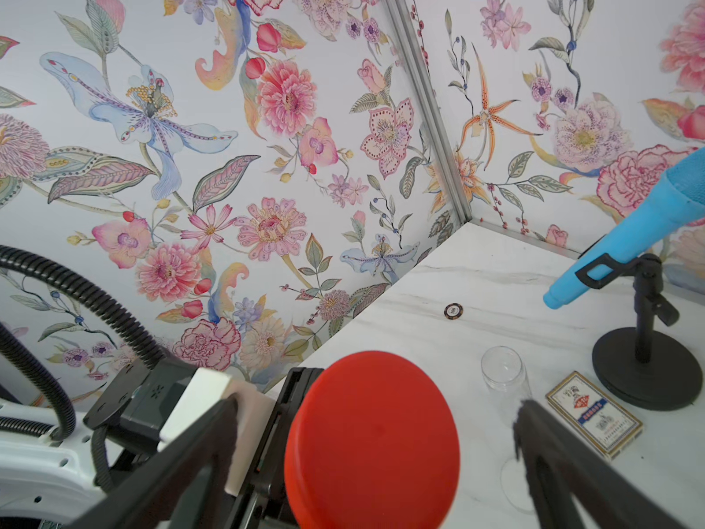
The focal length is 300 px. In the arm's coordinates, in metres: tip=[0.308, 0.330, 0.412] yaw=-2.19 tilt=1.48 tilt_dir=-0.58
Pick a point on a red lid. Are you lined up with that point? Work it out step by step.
Red lid: pixel (372, 448)
Going straight down, the gripper lands at: (404, 457)
Offset right in the image ≈ -0.010 m
Offset up in the image ≈ 0.002 m
Image right, in the arm's axes = (cos(yaw), sin(yaw)) = (cos(-2.19), sin(-2.19)) = (-0.580, -0.814)
Image up, in the arm's axes = (-sin(yaw), cos(yaw)) = (0.814, -0.580)
Move = offset right × image right + offset up × image up = -0.010 × (-0.580, -0.814) + 0.002 × (0.814, -0.580) = (0.007, 0.007) m
Target = tip + move = (0.308, 0.330) + (0.007, 0.007) = (0.315, 0.337) m
Length of the move = √(0.007² + 0.007²) = 0.010 m
Lined up (within 0.02 m)? 0.010 < 0.02, so yes
